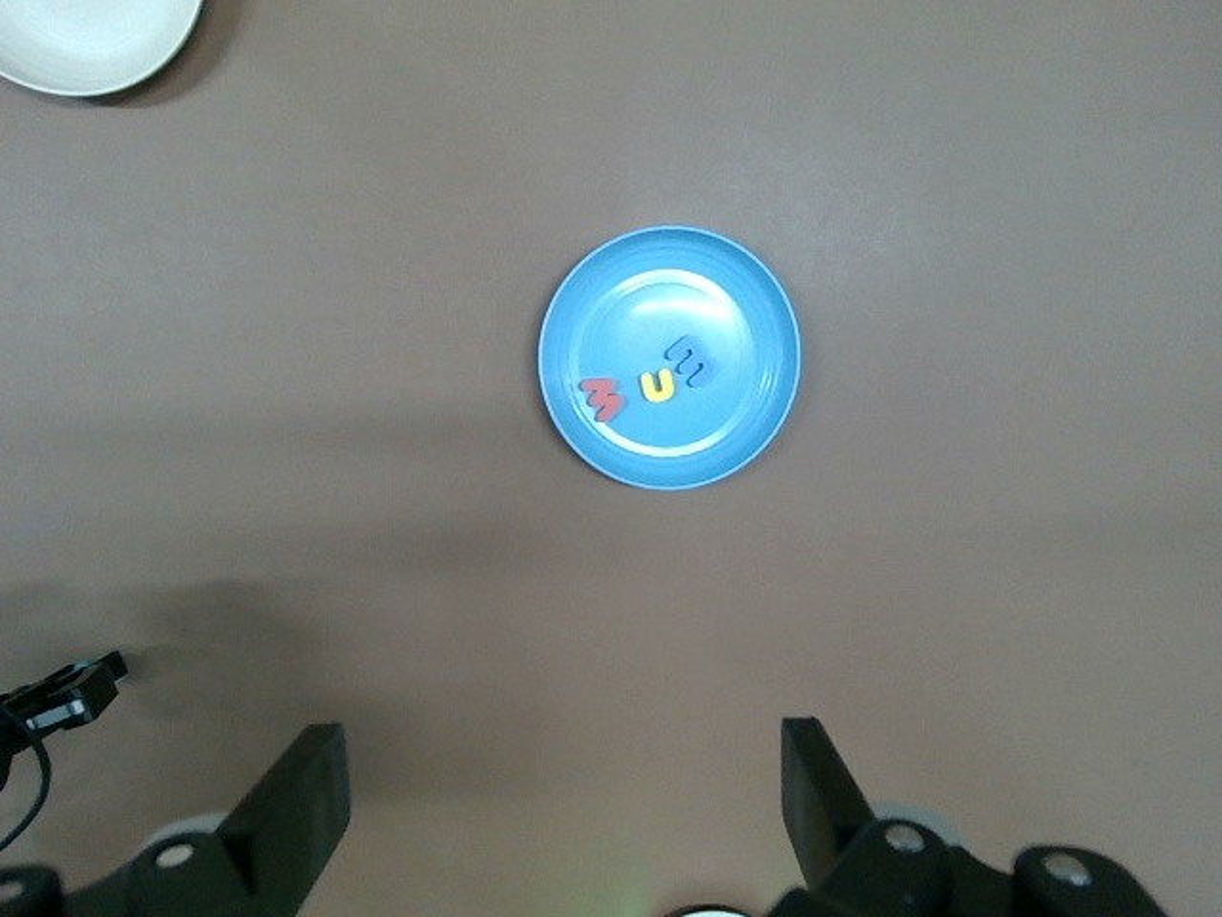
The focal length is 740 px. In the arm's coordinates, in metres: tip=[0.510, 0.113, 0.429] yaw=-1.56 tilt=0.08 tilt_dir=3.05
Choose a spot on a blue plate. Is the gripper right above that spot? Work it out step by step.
Blue plate: pixel (669, 342)
Spot straight below the gripper: (600, 435)
Error right in the image ≈ 0.054 m
Error up in the image ≈ 0.071 m
Image right, in the arm's axes = (cos(yaw), sin(yaw)) = (cos(-1.56), sin(-1.56)) = (0.011, -1.000)
Image up, in the arm's axes = (-sin(yaw), cos(yaw)) = (1.000, 0.011)
Move = error right · image right + error up · image up = 0.054 · (0.011, -1.000) + 0.071 · (1.000, 0.011) = (0.072, -0.053) m
Target = tip + move = (0.510, 0.113) + (0.072, -0.053) = (0.582, 0.060) m
Distance to move = √(0.072² + (-0.053)²) = 0.089 m
Lined up (within 0.02 m)? 0.089 ≥ 0.02, so no
